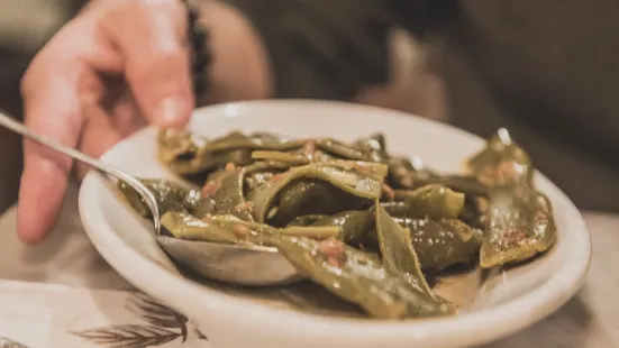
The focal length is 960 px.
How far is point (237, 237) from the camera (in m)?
0.34
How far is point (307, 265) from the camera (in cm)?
32.7
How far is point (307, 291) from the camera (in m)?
0.35
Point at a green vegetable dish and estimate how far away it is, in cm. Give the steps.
Pixel: (356, 210)
Edge pixels: (120, 186), (555, 237)
Apparent size = √((555 - 120)² + (237 - 186)²) = 438 px
True size ≈ 17.0 cm
Depth = focal length × true size / apparent size = 960 × 17.0 / 438 = 37.3 cm
